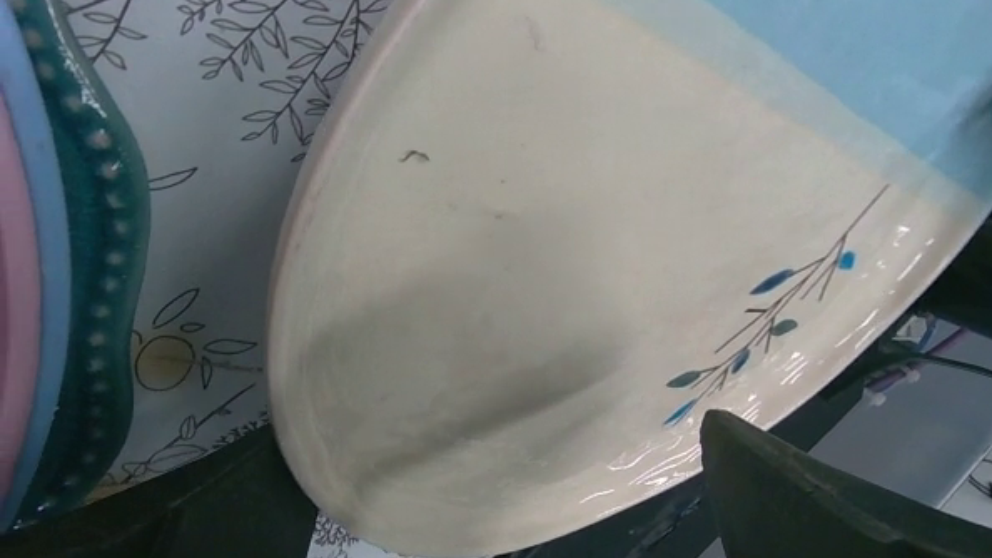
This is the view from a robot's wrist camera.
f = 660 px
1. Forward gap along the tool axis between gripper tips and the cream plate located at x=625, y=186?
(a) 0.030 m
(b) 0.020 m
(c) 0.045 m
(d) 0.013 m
(c) 0.045 m
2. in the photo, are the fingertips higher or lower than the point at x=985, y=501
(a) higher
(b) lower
(a) higher
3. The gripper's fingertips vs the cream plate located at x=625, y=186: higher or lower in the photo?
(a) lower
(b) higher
(a) lower
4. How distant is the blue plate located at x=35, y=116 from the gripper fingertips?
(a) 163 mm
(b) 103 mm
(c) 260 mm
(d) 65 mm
(b) 103 mm
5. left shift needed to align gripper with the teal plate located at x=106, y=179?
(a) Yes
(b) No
(a) Yes
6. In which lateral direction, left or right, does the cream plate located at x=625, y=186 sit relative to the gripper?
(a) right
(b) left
(a) right
